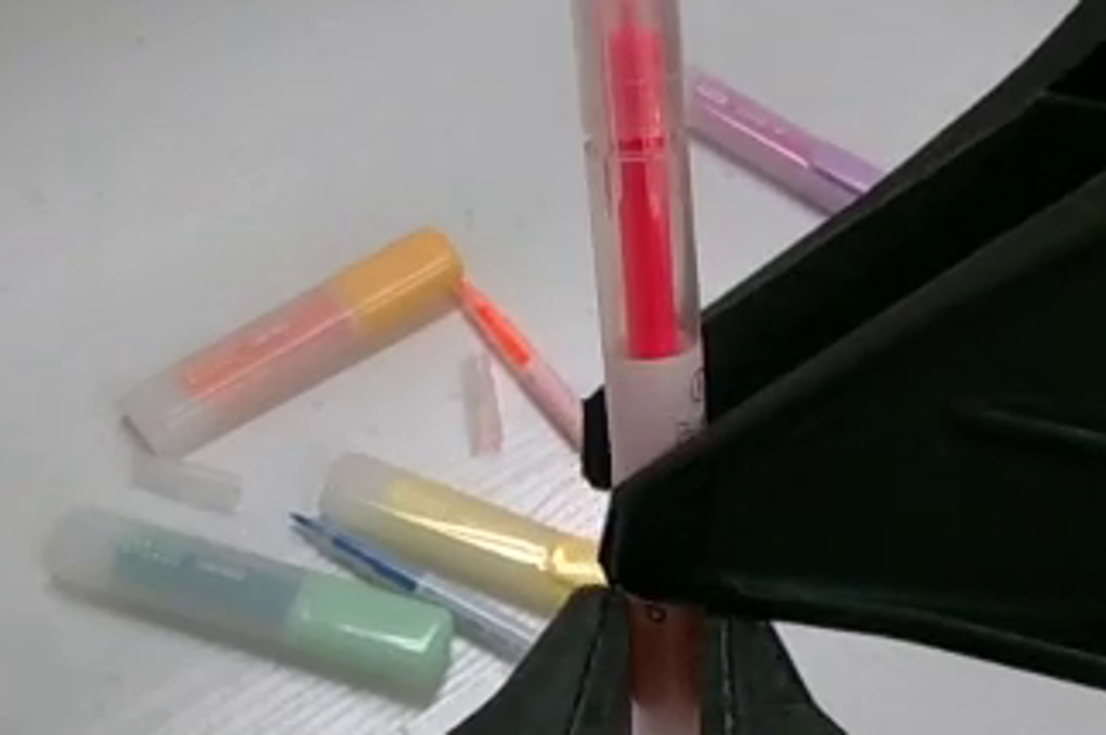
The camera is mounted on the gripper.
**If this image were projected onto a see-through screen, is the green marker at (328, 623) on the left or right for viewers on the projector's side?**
left

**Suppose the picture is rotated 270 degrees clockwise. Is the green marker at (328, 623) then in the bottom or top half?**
bottom

